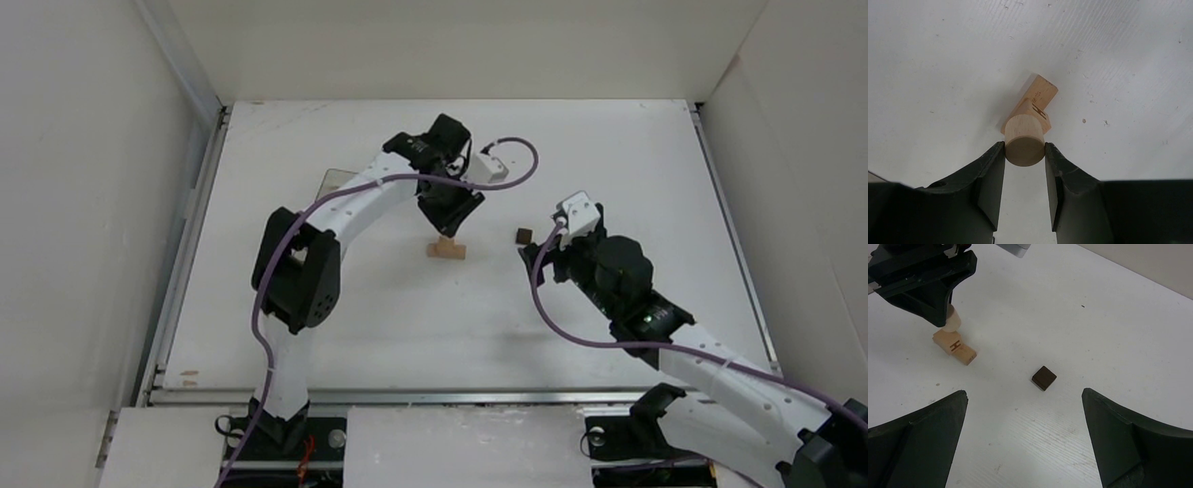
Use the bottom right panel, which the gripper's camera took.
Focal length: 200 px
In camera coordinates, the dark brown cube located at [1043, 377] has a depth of 0.33 meters.
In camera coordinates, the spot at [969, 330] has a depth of 0.36 meters.
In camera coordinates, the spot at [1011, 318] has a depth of 0.39 meters.
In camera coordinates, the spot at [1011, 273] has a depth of 0.45 meters.
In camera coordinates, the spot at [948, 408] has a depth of 0.12 meters.
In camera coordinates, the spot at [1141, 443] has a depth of 0.07 meters.
